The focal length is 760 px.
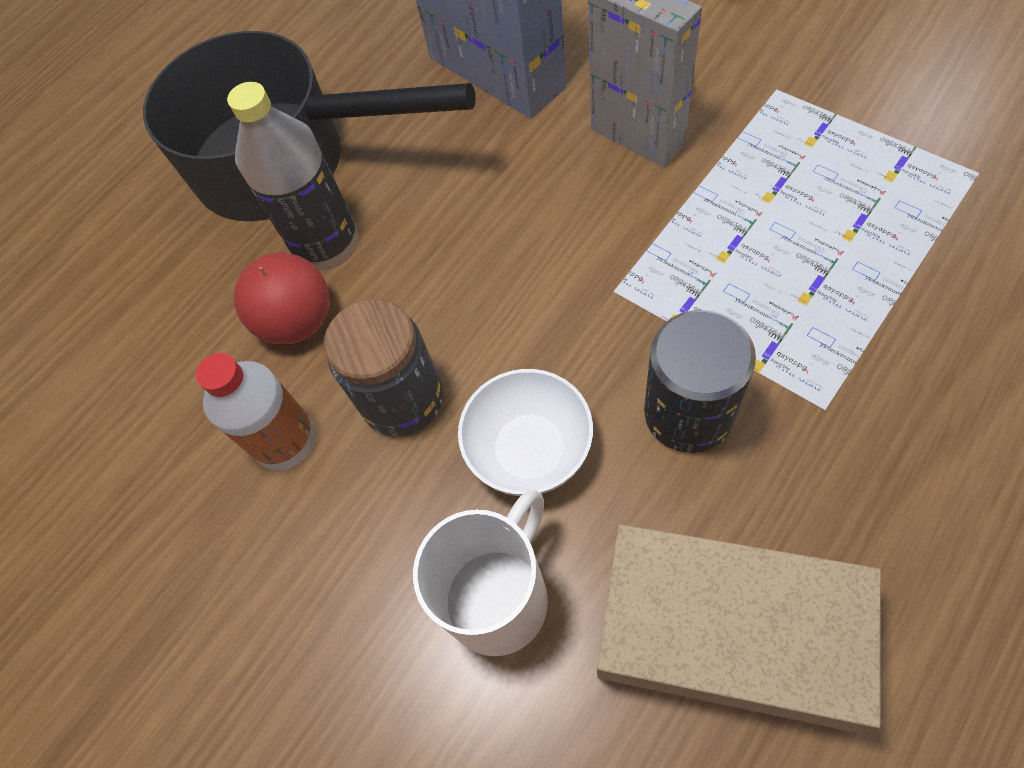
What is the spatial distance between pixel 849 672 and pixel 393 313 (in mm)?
399

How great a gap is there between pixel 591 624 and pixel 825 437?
24.3 cm

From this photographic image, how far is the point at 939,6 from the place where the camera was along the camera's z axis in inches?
32.12

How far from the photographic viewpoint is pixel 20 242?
0.812 metres

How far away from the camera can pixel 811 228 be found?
71.0cm

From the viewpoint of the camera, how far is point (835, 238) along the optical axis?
70.2cm

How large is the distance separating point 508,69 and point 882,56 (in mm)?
391

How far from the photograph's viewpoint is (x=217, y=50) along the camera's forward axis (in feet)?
2.587

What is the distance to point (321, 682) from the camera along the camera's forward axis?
579 millimetres

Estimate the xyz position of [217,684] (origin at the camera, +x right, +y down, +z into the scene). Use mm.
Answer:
(-227, 231, 587)

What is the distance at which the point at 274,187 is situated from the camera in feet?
2.106

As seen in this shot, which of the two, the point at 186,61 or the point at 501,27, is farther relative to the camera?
the point at 186,61

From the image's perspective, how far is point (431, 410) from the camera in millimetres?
648

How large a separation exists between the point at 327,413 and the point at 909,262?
1.764 ft

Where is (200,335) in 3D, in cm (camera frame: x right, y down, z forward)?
(-30.0, -4.7, 73.3)

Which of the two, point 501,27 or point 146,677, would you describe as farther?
point 501,27

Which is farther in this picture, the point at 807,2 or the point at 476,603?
the point at 807,2

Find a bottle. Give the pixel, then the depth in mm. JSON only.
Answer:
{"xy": [255, 411], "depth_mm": 577}

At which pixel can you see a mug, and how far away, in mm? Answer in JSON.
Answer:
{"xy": [484, 577], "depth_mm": 596}
